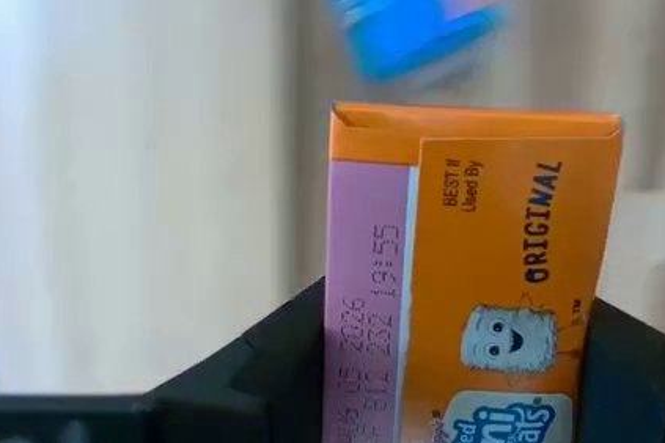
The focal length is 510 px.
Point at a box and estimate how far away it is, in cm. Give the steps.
Position in the image: (473, 189)
Edge pixels: (326, 295), (590, 304)
Size in the image = √((590 − 326)² + (304 − 295)²) = 264 px
Actual size ≈ 3.9 cm
Depth = focal length × actual size / size in the image = 510 × 3.9 / 264 = 7.5 cm
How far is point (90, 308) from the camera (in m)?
0.30
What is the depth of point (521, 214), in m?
0.07
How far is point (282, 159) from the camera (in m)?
0.27
